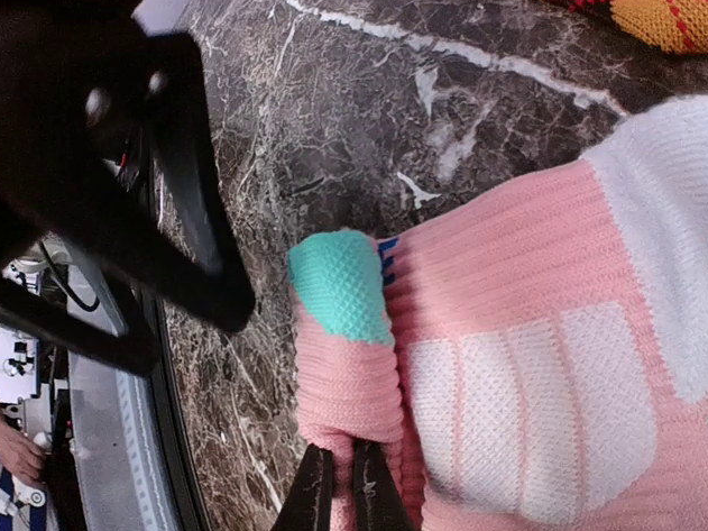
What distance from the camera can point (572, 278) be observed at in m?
0.067

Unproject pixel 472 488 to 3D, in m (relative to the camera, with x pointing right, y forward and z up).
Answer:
(0.026, 0.071, -0.048)

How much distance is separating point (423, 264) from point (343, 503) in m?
0.061

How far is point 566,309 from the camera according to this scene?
6.7cm

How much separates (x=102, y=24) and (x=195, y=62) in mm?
32

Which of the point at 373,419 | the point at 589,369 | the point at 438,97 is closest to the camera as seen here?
the point at 589,369

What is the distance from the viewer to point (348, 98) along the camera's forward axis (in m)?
0.137

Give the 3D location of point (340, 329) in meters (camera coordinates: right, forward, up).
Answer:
(-0.003, 0.082, -0.014)

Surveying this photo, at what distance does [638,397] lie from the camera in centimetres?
5.4

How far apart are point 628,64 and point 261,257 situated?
0.147 m

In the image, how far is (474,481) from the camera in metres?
0.071

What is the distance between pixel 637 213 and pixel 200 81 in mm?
107

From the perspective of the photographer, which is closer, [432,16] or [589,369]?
[589,369]

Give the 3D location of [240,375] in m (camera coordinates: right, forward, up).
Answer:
(-0.049, 0.158, -0.048)

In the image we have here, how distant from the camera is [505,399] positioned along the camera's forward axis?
0.071 m

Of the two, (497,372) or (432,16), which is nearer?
(497,372)

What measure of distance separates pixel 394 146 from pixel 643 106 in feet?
0.247

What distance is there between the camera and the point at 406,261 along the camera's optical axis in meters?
0.095

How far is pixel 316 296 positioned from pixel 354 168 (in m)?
0.059

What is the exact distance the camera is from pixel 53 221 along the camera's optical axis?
5.3cm

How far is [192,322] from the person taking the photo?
0.197 m

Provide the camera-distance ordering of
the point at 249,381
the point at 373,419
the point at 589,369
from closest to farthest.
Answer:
the point at 589,369 → the point at 373,419 → the point at 249,381
